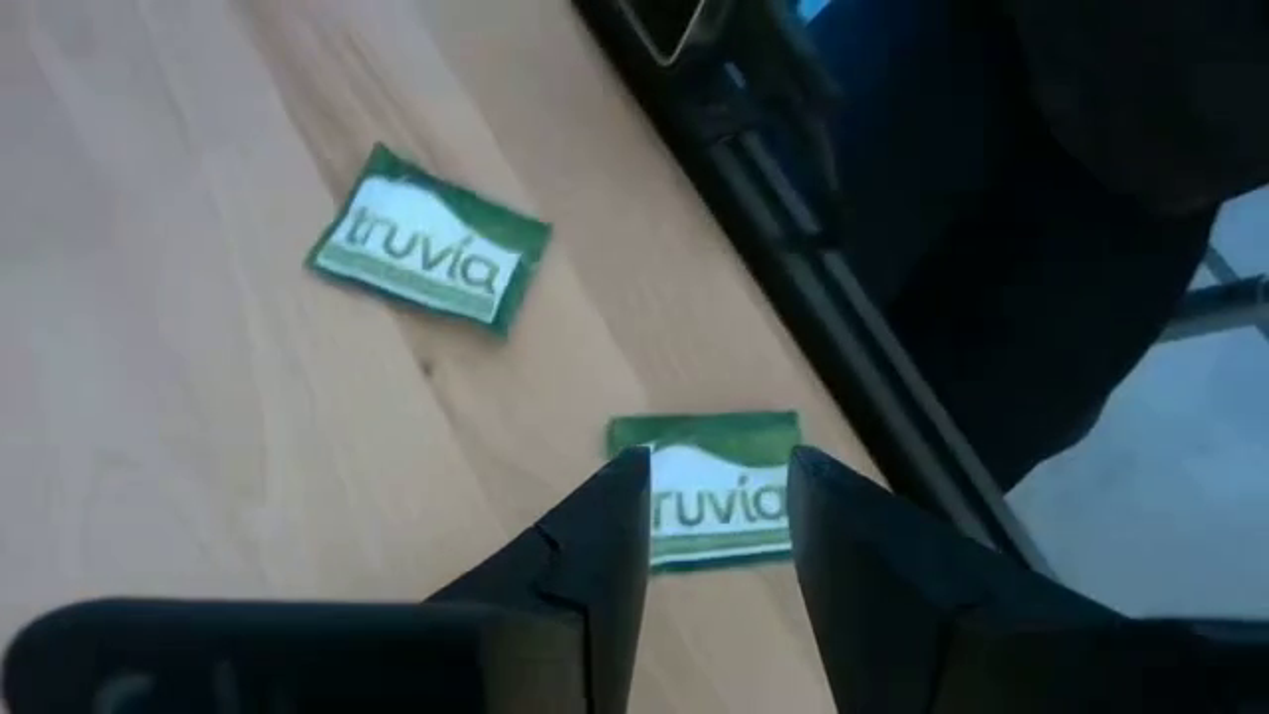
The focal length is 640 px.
<question>What's your best estimate of how long the green-and-white Stevia sachet at pixel (425, 240) is in centimeters? Answer in a sentence.</question>
<answer>The object referred to as the green-and-white Stevia sachet at pixel (425, 240) is roughly 5.0 cm long.</answer>
<question>Estimate the distance from the camera to the green-and-white Stevia sachet at pixel (425, 240). Answer in centimeters. Answer in a sentence.</question>
<answer>The z-distance from the camera to the green-and-white Stevia sachet at pixel (425, 240) is 16.4 cm.</answer>
